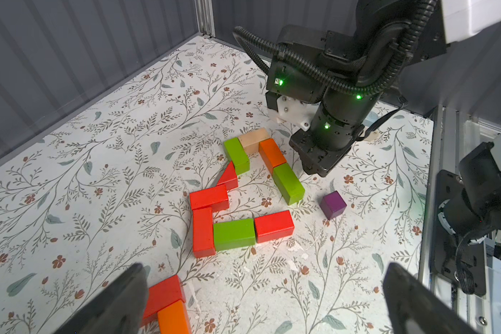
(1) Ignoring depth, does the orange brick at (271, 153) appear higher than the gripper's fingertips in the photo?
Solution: yes
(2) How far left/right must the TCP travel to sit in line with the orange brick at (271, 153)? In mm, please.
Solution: 15 mm to the right
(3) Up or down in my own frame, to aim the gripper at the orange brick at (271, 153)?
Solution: down
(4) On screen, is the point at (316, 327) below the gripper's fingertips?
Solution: yes
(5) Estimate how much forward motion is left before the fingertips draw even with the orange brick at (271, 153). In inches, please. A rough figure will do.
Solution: about 13 in
